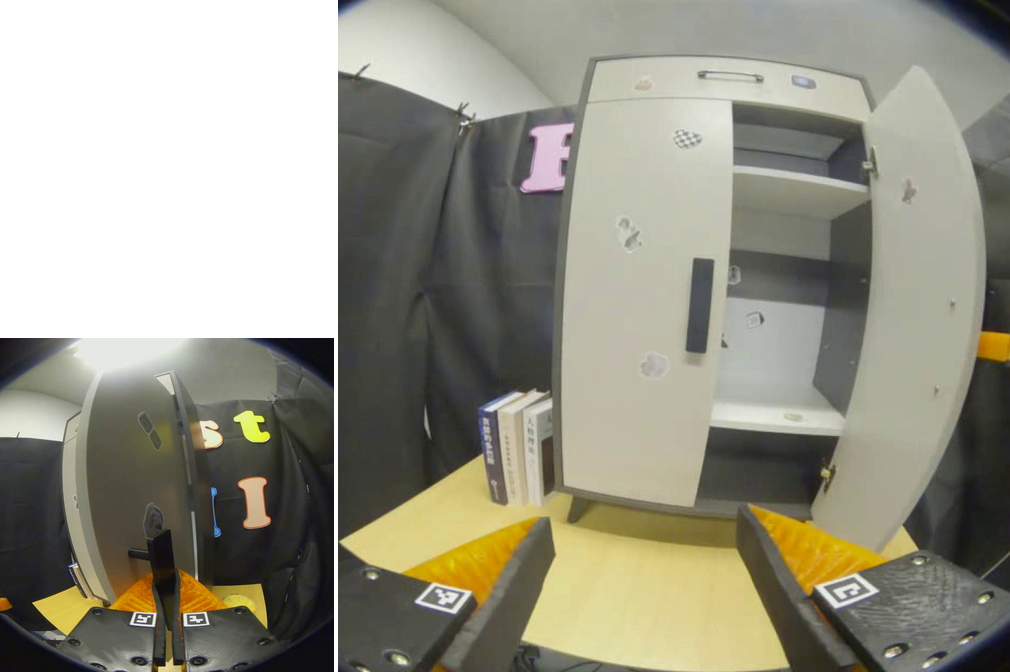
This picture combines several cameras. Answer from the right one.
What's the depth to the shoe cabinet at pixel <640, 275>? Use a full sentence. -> The shoe cabinet at pixel <640, 275> has a depth from the camera of 0.562 meters.
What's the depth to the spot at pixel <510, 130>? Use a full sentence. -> The spot at pixel <510, 130> has a depth from the camera of 1.064 meters.
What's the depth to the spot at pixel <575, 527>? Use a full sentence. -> The spot at pixel <575, 527> has a depth from the camera of 0.654 meters.
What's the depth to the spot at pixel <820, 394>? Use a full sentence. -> The spot at pixel <820, 394> has a depth from the camera of 0.794 meters.
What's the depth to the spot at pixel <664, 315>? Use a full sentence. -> The spot at pixel <664, 315> has a depth from the camera of 0.569 meters.
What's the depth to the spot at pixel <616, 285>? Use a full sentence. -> The spot at pixel <616, 285> has a depth from the camera of 0.567 meters.
